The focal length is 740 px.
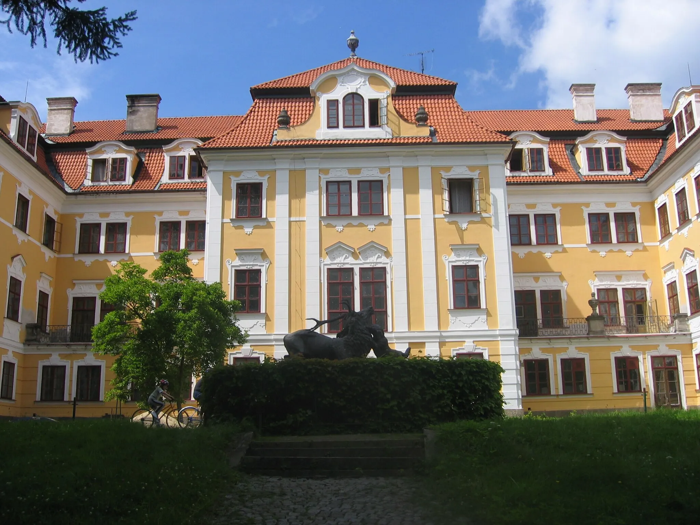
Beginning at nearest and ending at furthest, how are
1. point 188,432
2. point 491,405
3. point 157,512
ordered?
point 157,512 < point 188,432 < point 491,405

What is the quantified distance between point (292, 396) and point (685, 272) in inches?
898

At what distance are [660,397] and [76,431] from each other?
1042 inches

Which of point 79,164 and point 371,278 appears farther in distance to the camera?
point 79,164

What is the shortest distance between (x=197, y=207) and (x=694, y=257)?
2227cm

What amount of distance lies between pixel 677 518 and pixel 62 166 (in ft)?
112

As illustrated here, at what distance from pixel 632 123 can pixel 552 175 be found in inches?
262

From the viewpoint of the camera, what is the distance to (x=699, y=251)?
3047 cm

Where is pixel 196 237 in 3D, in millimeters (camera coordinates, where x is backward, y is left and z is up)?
(-34969, 7282, 1207)

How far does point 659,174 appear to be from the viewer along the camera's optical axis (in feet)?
110

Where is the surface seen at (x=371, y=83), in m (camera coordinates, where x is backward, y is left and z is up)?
(-32.03, -0.94, 7.77)

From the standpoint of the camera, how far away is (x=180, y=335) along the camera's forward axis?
23.5m

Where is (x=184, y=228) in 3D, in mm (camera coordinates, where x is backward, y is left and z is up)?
(-34969, 7849, 1612)

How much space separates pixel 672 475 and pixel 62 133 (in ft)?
121

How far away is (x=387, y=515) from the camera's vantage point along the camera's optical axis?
396 inches

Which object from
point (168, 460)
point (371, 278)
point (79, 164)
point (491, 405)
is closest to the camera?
point (168, 460)

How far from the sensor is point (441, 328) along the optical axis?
29.3m

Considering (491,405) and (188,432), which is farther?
(491,405)

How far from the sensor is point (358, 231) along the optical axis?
3048 cm

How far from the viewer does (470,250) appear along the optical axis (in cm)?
3019

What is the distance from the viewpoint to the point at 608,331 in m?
33.6

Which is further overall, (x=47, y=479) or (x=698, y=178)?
(x=698, y=178)

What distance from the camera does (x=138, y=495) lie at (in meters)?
9.94
